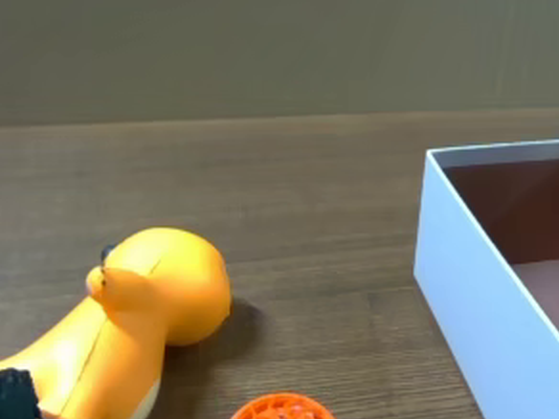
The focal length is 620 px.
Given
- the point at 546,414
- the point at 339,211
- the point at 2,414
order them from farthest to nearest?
the point at 339,211
the point at 546,414
the point at 2,414

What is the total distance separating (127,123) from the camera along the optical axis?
24.53 inches

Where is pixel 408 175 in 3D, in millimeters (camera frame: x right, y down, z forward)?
(110, -29, 518)

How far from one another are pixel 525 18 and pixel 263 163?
0.303m

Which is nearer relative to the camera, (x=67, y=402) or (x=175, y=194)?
(x=67, y=402)

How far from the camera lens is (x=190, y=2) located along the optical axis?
57.1cm

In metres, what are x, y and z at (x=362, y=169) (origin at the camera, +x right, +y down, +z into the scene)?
(0.072, -0.035, 0.530)

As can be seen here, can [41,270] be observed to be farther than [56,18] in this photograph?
No

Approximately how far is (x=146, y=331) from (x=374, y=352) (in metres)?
0.127

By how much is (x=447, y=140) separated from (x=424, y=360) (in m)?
0.289

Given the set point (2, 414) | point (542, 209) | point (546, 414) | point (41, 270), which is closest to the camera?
point (2, 414)

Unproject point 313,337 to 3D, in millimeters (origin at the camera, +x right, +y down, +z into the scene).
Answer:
(20, 73, 359)

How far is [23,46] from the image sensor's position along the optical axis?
586 millimetres

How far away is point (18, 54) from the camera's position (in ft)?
1.936

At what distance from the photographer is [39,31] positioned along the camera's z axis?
0.579 metres

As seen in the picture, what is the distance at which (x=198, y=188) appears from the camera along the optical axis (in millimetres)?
508

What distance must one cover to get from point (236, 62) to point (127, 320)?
37.1 cm

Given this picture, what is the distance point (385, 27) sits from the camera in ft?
1.937

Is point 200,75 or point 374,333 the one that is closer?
point 374,333

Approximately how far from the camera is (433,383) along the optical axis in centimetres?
32.5

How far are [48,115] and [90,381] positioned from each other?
1.382ft

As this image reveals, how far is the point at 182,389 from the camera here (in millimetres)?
332

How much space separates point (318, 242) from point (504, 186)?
13.5 centimetres
